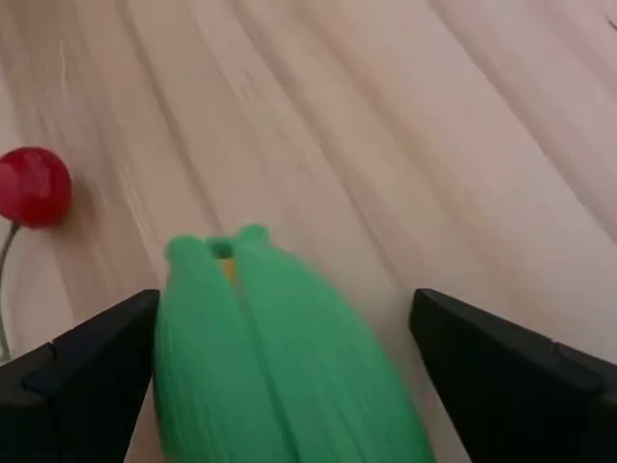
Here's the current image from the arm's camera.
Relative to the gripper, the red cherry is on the left.
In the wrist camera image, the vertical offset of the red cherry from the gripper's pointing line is 3 cm up.
